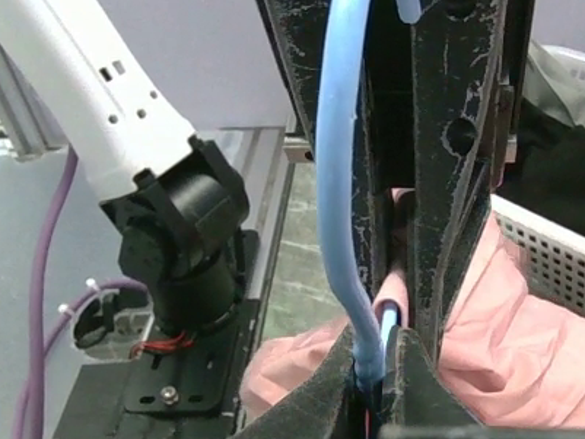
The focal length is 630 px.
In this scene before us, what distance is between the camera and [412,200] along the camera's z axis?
17.1 cm

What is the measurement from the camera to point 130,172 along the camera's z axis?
1.377 feet

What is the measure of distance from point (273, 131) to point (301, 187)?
117 millimetres

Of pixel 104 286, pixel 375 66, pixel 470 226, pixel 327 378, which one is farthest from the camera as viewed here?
pixel 104 286

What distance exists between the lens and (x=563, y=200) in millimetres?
439

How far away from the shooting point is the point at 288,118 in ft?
2.50

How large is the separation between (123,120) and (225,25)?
315 millimetres

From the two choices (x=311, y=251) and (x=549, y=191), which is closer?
(x=549, y=191)

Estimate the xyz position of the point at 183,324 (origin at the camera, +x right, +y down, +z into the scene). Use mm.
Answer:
(-81, 81, 503)

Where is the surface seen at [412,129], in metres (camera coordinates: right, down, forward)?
(0.032, -0.024, 0.166)

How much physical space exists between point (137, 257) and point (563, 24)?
49.0 centimetres

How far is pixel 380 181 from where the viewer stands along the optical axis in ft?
0.55

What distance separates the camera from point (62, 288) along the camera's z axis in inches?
23.31

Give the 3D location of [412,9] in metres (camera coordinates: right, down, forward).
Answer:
(0.026, -0.045, 0.137)

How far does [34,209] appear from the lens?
0.69 meters

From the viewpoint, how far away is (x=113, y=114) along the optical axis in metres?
0.42

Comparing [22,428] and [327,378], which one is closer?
[327,378]

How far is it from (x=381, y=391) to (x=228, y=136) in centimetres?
68.5

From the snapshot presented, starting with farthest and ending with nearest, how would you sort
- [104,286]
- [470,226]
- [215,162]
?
[104,286]
[215,162]
[470,226]

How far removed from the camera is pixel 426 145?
0.16 m

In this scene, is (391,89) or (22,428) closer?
(391,89)

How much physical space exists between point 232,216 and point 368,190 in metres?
0.30

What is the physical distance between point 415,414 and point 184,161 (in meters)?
0.38
